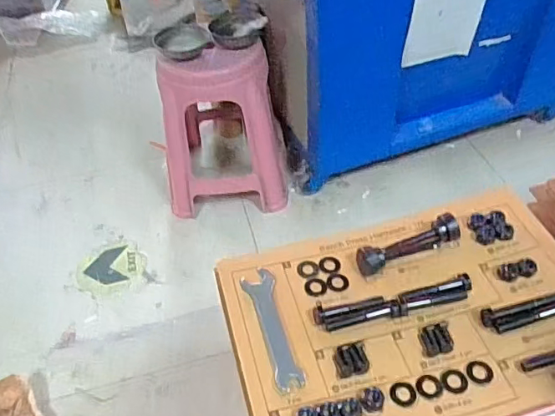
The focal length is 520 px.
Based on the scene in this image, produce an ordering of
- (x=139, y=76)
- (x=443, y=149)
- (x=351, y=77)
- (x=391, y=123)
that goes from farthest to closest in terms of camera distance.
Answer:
(x=139, y=76)
(x=443, y=149)
(x=391, y=123)
(x=351, y=77)

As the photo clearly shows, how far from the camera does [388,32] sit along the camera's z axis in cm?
137.3

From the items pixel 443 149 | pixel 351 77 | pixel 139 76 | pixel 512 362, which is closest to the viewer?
pixel 512 362

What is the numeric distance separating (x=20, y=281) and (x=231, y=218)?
62.8 cm

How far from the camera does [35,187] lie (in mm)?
1750

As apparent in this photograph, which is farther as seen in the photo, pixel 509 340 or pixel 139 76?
pixel 139 76

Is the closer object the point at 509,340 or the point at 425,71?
the point at 509,340

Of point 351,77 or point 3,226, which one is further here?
point 3,226

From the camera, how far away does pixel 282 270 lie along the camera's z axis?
46.4cm

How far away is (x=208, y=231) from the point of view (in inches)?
62.47

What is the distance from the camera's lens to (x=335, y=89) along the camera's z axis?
140.3 centimetres

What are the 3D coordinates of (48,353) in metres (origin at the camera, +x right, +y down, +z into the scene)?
(-0.574, 0.365, 1.290)

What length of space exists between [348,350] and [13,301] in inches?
51.23

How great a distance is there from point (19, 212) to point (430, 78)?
53.22 inches

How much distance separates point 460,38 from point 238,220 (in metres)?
0.82

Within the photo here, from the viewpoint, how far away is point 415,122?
1.57 metres

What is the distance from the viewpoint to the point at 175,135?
1417 mm

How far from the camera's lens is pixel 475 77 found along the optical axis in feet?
5.04

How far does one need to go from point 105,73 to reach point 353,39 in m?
1.32

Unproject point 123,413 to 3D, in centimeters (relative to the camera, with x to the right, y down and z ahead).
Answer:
(-35.5, 47.5, 118.8)

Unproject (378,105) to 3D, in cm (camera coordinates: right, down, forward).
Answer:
(29.1, -29.5, 148.7)

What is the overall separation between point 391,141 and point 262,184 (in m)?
0.42

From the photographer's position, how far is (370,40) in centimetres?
136.8
